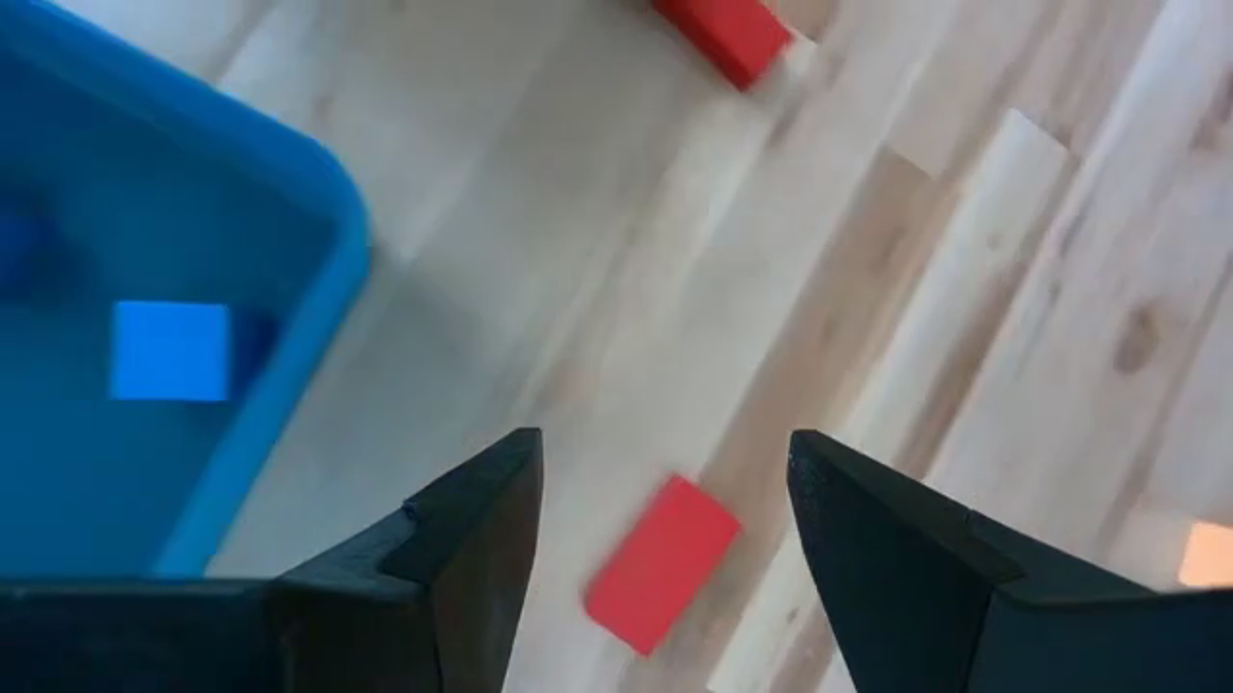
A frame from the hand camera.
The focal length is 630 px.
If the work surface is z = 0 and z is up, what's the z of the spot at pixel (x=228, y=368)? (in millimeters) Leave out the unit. 28
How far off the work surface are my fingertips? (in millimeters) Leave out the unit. 127
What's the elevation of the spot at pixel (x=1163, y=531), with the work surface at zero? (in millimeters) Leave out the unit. 0
